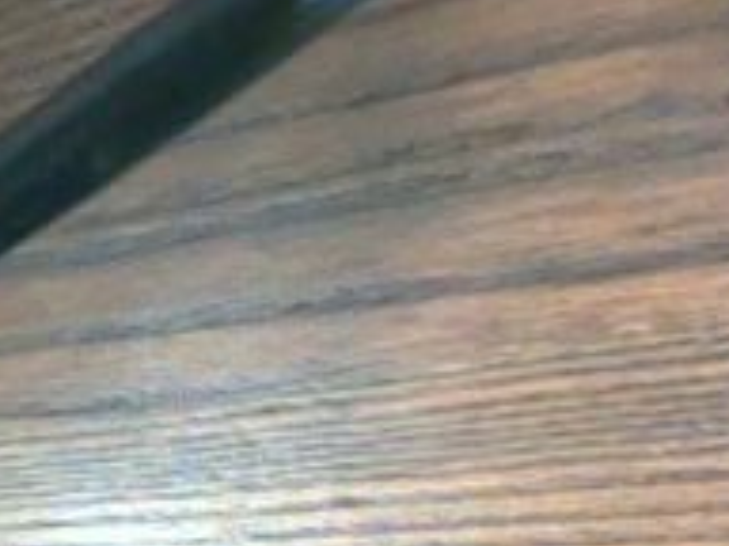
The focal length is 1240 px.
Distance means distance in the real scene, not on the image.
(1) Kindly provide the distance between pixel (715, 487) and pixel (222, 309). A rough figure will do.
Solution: 2 in
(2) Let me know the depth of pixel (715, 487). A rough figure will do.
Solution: 5 in
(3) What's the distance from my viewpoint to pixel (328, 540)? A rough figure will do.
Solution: 6 in
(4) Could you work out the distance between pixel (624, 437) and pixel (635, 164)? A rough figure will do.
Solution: 1 in
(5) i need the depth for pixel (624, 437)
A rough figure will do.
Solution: 5 in
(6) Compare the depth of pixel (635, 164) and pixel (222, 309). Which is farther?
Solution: pixel (222, 309)
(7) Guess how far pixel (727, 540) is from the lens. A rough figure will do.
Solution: 5 in
